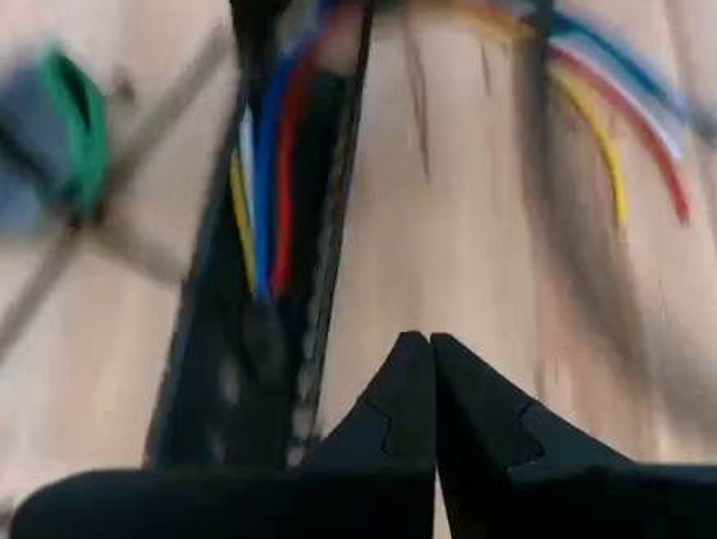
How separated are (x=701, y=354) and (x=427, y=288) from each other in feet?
0.450

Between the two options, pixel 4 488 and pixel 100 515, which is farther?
pixel 4 488

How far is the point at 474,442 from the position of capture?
0.069 m

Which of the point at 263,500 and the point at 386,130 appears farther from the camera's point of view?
the point at 386,130

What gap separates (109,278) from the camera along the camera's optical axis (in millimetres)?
233

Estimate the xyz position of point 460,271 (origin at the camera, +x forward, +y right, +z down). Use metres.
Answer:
(0.249, 0.048, 0.001)

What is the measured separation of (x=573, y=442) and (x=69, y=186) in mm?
223

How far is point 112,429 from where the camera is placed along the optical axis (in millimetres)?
214

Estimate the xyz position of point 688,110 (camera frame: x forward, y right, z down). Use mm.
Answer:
(294, 190, -91)

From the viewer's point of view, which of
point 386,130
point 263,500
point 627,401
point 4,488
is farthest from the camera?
point 386,130

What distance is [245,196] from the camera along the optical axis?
245mm

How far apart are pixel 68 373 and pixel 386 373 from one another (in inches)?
7.24

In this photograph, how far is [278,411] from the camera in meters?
0.219

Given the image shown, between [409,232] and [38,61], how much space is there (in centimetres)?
17.2

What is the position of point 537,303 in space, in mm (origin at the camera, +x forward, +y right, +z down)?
(248, 85, 16)

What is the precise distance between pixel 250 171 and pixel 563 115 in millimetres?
171

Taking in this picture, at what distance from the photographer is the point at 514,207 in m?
0.263

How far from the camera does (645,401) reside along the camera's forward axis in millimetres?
237

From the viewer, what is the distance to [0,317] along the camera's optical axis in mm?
224

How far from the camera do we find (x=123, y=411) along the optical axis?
8.52 inches

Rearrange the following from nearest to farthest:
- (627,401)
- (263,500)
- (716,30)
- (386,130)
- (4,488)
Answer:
(263,500), (4,488), (627,401), (386,130), (716,30)

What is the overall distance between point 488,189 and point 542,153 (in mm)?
39

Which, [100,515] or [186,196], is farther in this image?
[186,196]
